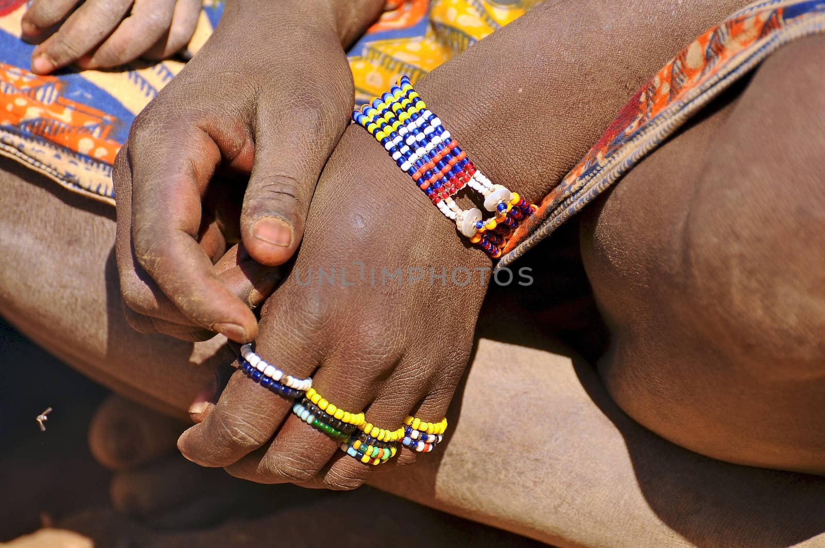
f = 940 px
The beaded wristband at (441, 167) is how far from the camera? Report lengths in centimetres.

Approximately 28.2 cm.

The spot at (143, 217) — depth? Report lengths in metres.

Approximately 0.258 m.

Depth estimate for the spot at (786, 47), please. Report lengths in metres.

Approximately 0.233 m.

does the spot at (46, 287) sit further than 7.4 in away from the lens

Yes.

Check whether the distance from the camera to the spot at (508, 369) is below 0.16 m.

No.

